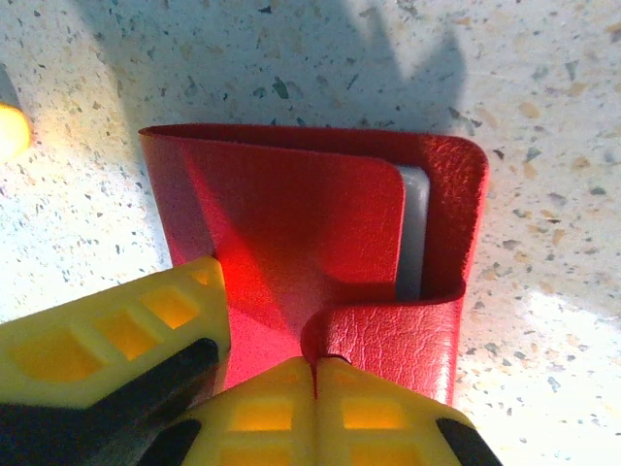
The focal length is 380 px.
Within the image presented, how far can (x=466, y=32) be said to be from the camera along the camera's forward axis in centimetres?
6.6

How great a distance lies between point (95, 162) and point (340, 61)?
0.10 metres

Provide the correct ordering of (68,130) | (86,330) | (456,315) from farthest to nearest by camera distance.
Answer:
(68,130), (456,315), (86,330)

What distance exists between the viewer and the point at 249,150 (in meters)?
0.08

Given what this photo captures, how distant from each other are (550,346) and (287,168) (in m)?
0.07

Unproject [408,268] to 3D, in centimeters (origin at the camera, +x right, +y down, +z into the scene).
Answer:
(2.1, 0.7, 8.2)

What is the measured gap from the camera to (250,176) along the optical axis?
3.33 inches

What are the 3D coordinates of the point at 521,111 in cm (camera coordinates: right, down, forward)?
(3.7, -2.2, 6.7)

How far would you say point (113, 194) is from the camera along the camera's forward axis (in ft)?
0.43

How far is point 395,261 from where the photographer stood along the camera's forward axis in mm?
78

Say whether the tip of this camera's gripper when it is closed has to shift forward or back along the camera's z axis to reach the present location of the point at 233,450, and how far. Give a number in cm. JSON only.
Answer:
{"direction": "back", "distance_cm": 3.5}

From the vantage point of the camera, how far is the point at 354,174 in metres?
0.07

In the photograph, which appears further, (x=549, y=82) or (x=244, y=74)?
(x=244, y=74)

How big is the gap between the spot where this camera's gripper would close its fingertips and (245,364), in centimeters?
3.0

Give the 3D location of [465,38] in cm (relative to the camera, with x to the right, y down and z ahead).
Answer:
(2.7, -3.5, 6.6)

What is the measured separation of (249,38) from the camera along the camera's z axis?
0.278 ft

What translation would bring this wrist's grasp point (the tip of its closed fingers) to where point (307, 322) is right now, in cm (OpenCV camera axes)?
(-0.3, -1.4, -0.1)

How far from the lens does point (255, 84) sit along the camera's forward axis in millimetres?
89

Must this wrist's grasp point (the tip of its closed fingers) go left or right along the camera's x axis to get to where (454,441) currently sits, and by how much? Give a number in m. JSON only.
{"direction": "right", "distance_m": 0.020}

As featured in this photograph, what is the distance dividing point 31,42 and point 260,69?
0.280 ft

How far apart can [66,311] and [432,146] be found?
0.07m

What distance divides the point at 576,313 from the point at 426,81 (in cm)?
5.6

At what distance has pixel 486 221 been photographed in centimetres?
7.8

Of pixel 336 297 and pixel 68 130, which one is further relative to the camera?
pixel 68 130

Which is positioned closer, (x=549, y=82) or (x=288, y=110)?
(x=549, y=82)

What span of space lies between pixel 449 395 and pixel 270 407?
46 millimetres

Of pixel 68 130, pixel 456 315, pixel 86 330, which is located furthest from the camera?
pixel 68 130
